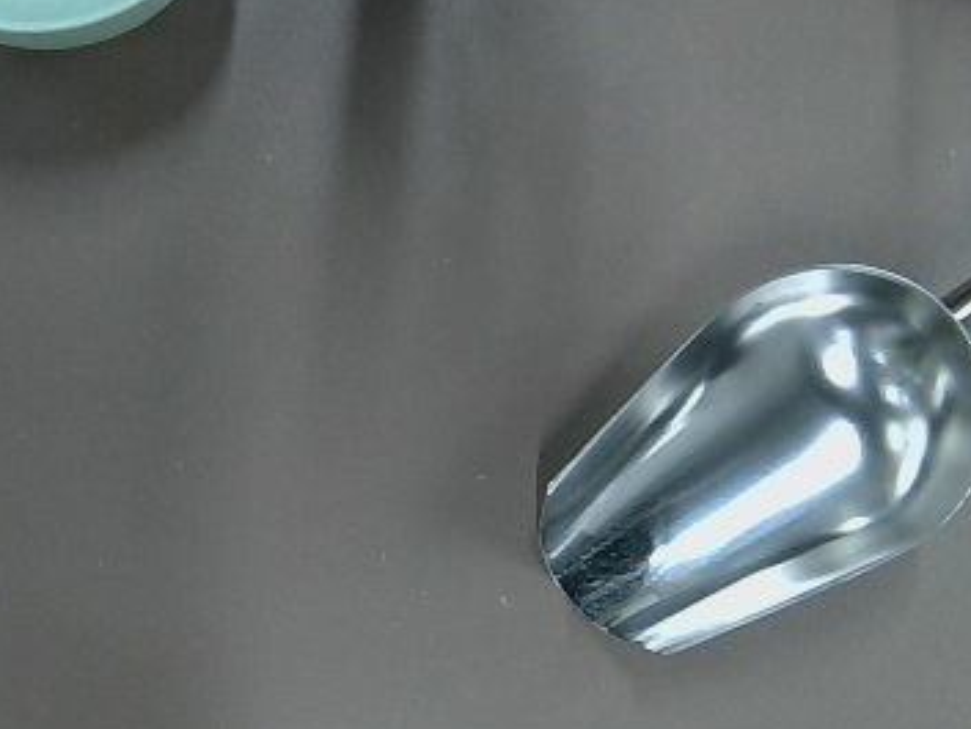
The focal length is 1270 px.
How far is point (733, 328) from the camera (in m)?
0.416
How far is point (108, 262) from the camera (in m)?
0.450
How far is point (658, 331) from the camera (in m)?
0.449
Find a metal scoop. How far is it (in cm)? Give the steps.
Position in the image: (810, 433)
Edges: (830, 267), (953, 513)
Size in pixels = √((953 − 830)² + (513 − 267)²) = 275 px
Physical size ≈ 8.9 cm
Depth = focal length × physical size ÷ size in pixels = 1270 × 8.9 ÷ 275 = 41.1 cm
